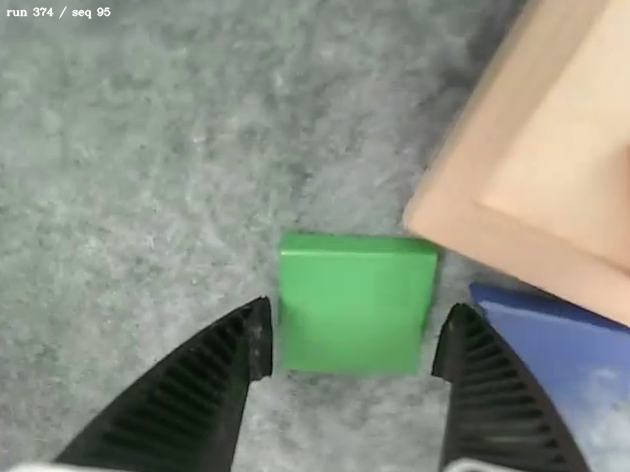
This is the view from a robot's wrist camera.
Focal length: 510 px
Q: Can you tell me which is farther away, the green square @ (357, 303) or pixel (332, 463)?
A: Pixel (332, 463), it's more distant.
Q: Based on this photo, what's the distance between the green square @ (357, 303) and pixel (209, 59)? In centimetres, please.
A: Around 6.6 centimetres.
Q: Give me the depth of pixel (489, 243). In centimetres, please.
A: Estimated at 11.5 centimetres.
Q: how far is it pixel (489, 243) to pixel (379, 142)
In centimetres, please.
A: Best guess: 3.4 centimetres.
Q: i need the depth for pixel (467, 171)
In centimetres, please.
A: Close to 10.8 centimetres.
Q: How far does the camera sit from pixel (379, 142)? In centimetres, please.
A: Roughly 11.5 centimetres from the viewpoint.
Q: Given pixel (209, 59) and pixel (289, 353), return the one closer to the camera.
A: It looks like pixel (209, 59) is nearer.
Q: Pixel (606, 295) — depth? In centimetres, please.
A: Roughly 11.8 centimetres from the viewpoint.
